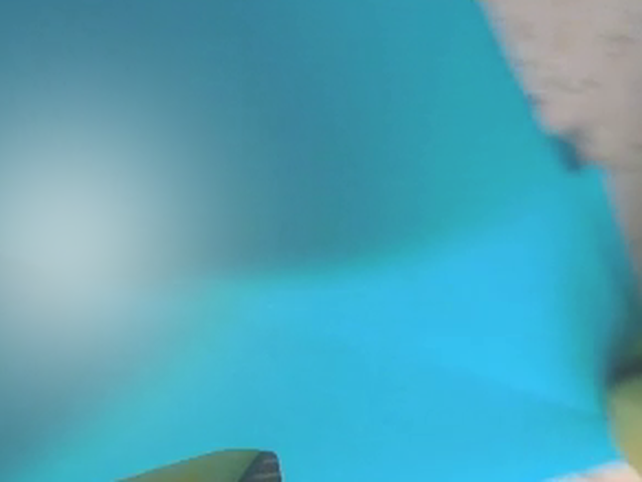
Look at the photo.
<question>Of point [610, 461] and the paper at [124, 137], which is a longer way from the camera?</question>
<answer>point [610, 461]</answer>
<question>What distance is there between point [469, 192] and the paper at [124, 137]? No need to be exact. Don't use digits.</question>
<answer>five centimetres</answer>
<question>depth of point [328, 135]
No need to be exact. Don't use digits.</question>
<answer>eleven centimetres</answer>
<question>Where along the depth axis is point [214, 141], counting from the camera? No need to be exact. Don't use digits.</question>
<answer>eleven centimetres</answer>
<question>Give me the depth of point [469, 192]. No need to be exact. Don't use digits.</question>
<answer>thirteen centimetres</answer>
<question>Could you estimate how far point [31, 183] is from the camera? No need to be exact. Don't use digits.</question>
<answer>ten centimetres</answer>
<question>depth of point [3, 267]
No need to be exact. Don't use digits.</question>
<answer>ten centimetres</answer>
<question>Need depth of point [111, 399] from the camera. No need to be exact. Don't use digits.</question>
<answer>eleven centimetres</answer>
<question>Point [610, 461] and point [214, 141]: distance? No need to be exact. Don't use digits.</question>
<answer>eleven centimetres</answer>
